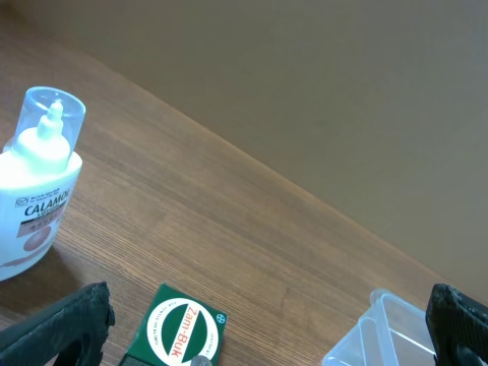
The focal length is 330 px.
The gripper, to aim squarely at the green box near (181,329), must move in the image down.
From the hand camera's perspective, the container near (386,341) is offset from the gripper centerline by 5 in down.
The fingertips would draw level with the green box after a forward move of 4 in.
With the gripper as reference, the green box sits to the left.
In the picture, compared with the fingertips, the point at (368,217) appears higher.
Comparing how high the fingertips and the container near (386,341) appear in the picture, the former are higher.
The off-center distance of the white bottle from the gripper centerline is 5 in left.
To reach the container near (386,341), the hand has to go right.
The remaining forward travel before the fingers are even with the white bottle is 4 in.
